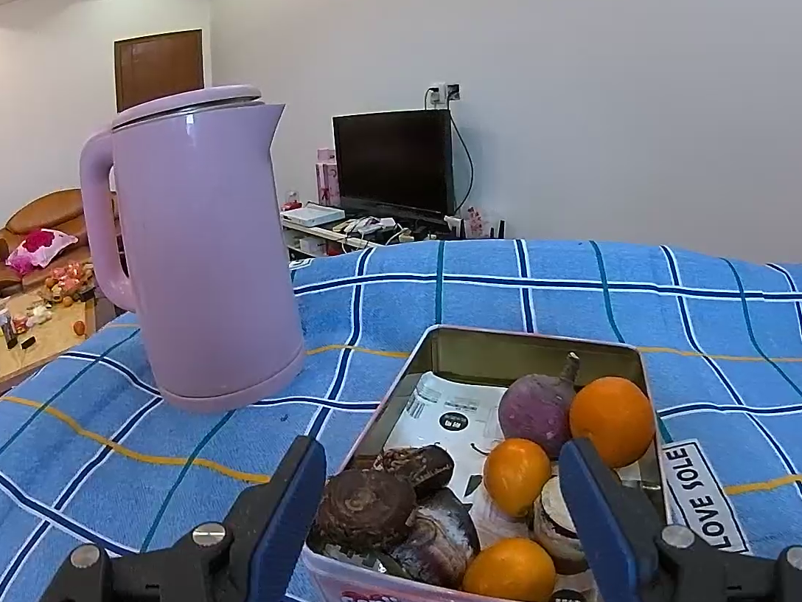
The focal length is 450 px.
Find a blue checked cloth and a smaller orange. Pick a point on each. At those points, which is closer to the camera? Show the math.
Blue checked cloth: at (756, 353), depth ~ 35.5 cm
Smaller orange: at (518, 469), depth ~ 21.5 cm
Depths: 21.5 < 35.5
Answer: smaller orange
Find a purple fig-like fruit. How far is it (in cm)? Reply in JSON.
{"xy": [535, 406], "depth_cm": 24.3}
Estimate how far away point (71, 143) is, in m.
2.711
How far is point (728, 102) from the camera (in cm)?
103.2
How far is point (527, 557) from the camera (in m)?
0.165
